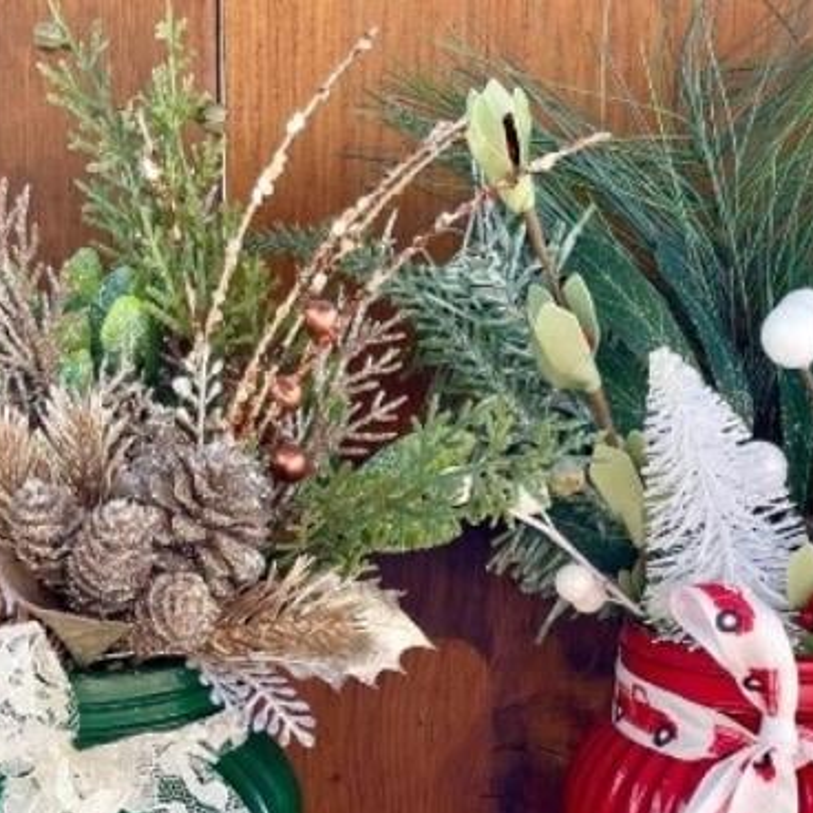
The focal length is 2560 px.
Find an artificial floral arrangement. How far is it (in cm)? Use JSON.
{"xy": [71, 394], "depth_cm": 80.1}
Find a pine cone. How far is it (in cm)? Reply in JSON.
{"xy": [210, 509], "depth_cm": 77.4}
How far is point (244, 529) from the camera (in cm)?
78.0
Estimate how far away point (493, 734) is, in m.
0.981
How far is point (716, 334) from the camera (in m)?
0.884
